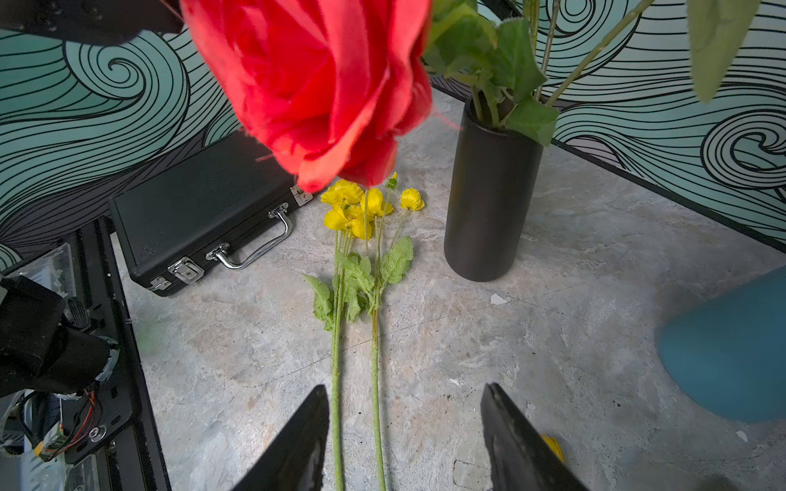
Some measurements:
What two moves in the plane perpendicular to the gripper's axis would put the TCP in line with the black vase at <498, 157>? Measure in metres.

Right 0.083 metres and up 0.043 metres

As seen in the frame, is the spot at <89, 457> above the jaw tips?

No

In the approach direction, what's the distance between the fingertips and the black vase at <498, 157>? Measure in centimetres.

18.3 centimetres

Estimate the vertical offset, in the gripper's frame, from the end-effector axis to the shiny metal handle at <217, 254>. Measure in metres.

Down 0.111 metres

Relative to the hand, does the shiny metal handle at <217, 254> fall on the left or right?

Left

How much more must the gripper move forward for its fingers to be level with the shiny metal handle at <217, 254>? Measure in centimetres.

29.8 centimetres

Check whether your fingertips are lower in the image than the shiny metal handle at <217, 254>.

Yes

